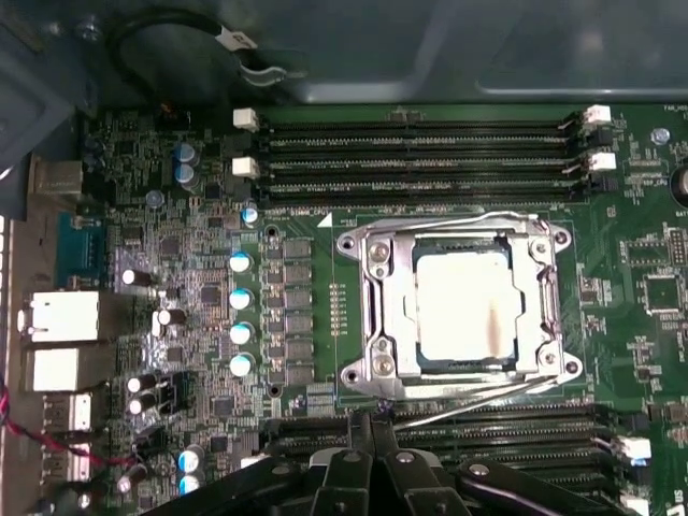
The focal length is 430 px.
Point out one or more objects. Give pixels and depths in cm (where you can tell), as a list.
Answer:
- cpu (464, 304): 17.6 cm
- thin wire lever (485, 400)

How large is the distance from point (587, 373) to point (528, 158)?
9.8 cm

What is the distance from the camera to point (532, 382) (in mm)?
179

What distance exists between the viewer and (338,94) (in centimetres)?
18.9

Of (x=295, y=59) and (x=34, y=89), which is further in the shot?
(x=295, y=59)

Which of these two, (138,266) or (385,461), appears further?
(138,266)

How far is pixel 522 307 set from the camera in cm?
17.9

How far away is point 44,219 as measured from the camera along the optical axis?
0.16 meters

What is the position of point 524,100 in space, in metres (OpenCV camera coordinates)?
(0.083, -0.075, 0.193)

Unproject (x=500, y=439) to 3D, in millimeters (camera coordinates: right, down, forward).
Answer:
(66, 73, 176)

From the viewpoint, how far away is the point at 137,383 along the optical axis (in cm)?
16.4

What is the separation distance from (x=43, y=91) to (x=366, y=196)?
0.388ft

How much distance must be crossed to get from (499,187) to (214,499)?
162mm

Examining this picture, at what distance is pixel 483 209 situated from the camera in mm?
188

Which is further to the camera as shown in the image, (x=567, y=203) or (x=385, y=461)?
(x=567, y=203)

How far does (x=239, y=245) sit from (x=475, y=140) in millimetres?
115

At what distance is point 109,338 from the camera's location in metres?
0.16

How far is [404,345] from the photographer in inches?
6.88
